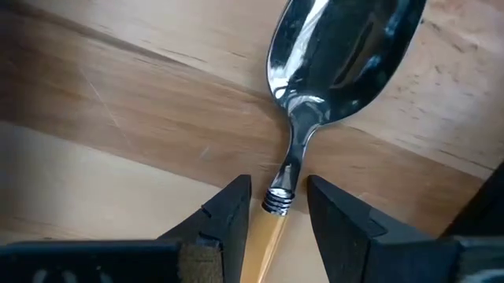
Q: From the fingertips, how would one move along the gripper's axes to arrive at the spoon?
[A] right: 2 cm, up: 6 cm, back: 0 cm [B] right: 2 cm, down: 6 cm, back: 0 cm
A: A
